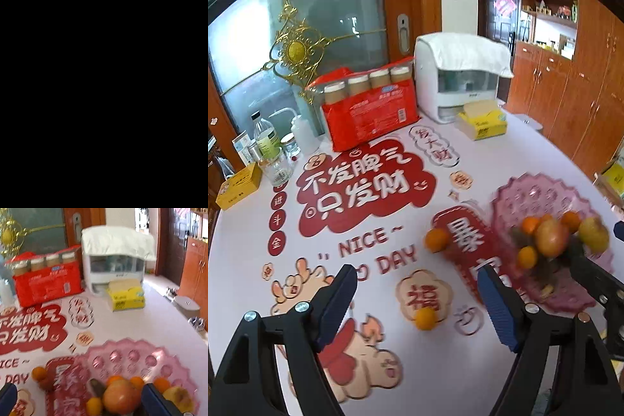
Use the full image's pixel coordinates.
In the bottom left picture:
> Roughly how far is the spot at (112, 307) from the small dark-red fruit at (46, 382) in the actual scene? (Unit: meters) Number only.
0.352
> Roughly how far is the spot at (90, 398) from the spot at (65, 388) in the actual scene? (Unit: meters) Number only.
0.062
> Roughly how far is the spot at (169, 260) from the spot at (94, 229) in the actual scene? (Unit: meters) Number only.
2.859
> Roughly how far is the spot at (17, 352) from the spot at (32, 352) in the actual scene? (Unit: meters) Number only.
0.053
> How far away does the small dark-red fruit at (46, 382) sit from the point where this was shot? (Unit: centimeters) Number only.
27.5
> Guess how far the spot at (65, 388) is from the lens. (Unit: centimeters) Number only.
23.2
